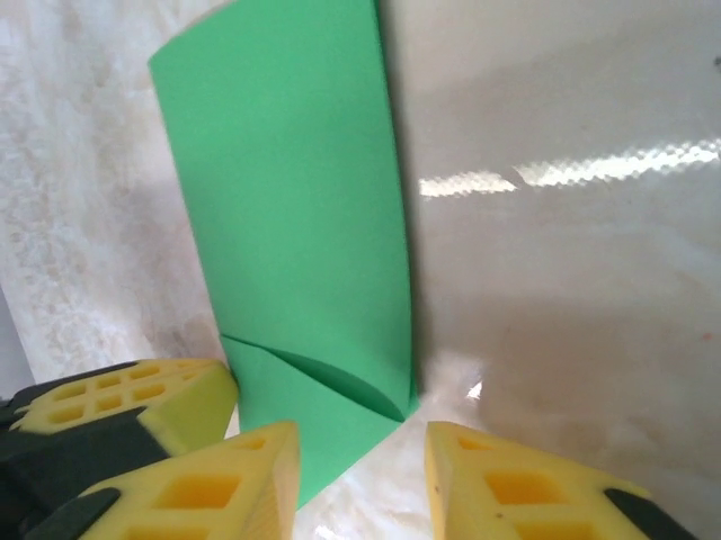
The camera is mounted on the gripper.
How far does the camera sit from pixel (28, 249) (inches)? About 13.9in
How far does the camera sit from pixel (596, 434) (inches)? About 3.1in
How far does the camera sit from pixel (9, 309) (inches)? About 21.0in
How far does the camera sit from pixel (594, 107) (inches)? About 2.6in
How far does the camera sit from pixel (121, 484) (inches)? About 2.6in
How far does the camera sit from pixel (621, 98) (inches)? About 2.5in
